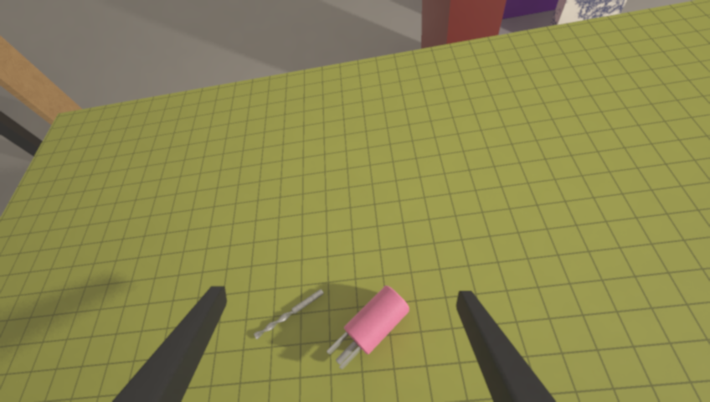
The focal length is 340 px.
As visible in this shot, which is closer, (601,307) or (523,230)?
(601,307)

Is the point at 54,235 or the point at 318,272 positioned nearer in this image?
the point at 318,272

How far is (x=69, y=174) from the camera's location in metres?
0.38

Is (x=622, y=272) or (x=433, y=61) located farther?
(x=433, y=61)

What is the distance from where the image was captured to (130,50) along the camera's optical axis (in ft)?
7.11

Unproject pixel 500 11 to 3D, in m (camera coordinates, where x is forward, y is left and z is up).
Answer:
(1.030, -0.442, 0.578)

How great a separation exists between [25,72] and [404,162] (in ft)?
6.19

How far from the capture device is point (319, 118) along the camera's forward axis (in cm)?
37.0

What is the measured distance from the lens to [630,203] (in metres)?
0.27

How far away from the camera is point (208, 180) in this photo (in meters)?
0.35

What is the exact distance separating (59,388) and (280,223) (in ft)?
0.68

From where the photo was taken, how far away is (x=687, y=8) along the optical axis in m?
0.37

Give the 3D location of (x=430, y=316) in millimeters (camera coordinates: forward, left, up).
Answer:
(247, -55, -85)

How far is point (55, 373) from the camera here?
0.27 metres

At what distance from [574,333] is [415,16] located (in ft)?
6.63

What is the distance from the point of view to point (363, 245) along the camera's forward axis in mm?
284

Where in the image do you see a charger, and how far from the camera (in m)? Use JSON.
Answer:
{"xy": [372, 324], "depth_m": 0.226}

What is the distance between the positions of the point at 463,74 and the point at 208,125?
29.5 cm
